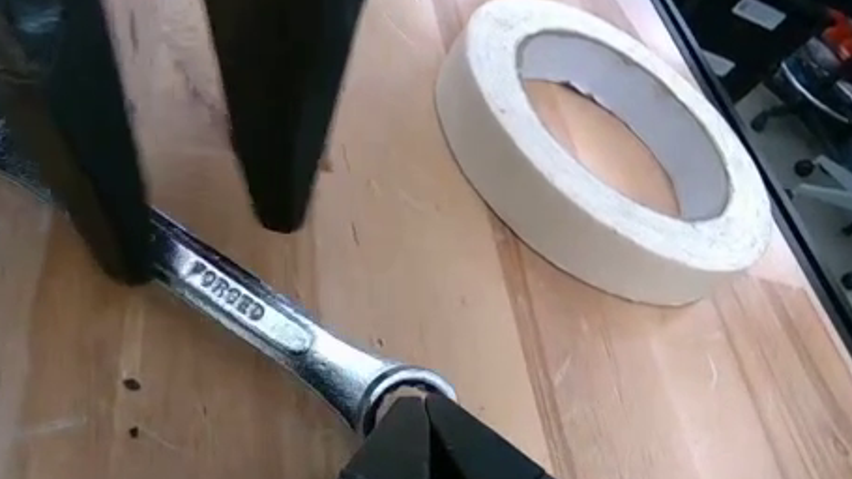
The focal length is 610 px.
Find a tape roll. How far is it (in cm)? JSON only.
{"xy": [658, 259], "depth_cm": 15.6}
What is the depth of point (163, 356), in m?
0.10
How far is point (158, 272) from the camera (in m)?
0.11
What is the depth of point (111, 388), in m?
0.10
